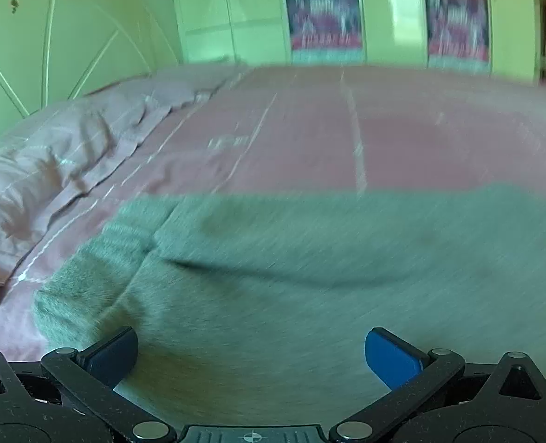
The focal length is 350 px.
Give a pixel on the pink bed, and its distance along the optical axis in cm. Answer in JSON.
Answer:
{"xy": [346, 135], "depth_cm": 47.6}

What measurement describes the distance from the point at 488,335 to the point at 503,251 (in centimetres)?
8.3

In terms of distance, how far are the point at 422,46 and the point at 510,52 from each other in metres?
0.585

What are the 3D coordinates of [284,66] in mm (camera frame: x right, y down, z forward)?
(50, -588, 1228)

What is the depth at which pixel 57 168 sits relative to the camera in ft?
1.407

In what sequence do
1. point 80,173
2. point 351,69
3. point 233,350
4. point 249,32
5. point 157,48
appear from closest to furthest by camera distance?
point 233,350 → point 80,173 → point 351,69 → point 157,48 → point 249,32

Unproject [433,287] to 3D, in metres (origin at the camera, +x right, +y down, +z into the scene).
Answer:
(0.094, 0.037, 0.185)

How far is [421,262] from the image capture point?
0.658 feet

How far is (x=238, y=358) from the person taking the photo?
0.503 feet

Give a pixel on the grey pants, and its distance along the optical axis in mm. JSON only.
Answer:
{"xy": [300, 279], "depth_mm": 194}

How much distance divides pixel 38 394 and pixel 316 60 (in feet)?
6.313

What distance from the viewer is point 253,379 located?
14.4 centimetres

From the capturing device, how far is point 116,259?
191mm

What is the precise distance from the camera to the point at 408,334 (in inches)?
6.36

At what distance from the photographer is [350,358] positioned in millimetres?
153

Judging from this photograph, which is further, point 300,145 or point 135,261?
point 300,145

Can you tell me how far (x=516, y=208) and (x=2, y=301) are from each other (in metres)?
0.451

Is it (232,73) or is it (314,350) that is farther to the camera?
(232,73)

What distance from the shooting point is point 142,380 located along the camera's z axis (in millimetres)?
130
